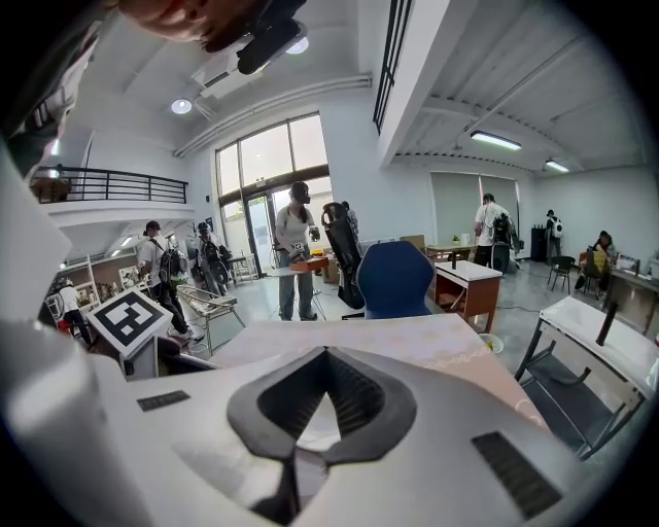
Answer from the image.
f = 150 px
**Determine whether the tabletop at <412, 345> or the blue chair at <396, 279> is closer to the camera. Tell me briefly.**
That's the tabletop.

**Please tell me the depth of point <434, 247> as seen from the camera. Tell me briefly.**
Point <434, 247> sits about 2.89 meters away.

**If I'm looking through this camera, how far away is point <246, 188>? Tell me briefly.**
The camera is 3.71 meters from point <246, 188>.

